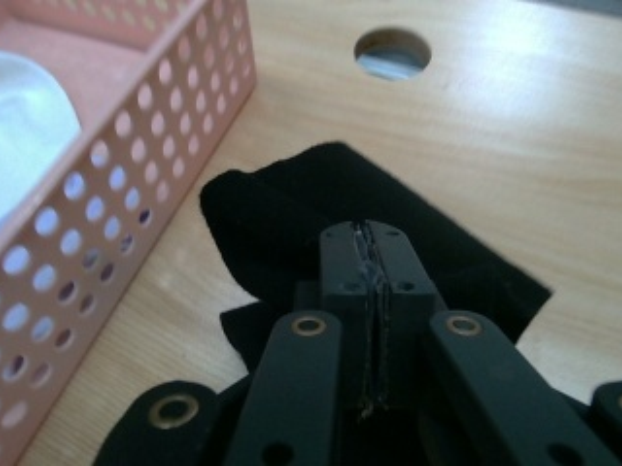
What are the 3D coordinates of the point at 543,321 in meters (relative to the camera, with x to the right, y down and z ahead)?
(0.104, 0.040, 0.186)

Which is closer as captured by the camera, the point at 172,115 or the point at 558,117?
the point at 172,115

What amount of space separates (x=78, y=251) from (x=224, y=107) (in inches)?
4.39

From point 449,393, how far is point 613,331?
16.7cm

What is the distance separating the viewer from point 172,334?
0.192 metres

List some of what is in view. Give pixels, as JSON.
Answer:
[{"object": "black cloth", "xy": [300, 204]}]

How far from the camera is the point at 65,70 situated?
0.275 metres

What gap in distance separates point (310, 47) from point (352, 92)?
4.9cm

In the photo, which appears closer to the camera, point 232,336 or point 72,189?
point 72,189

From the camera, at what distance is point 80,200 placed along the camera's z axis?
153 millimetres

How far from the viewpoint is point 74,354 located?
18.0cm

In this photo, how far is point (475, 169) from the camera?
226mm

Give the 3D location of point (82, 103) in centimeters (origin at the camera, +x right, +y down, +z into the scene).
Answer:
(-14.0, -7.9, 26.1)

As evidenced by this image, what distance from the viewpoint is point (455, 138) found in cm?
23.6

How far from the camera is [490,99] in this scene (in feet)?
0.816

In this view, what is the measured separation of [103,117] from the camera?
147 millimetres

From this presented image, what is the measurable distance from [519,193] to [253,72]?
16.4cm

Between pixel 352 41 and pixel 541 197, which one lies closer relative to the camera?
pixel 541 197
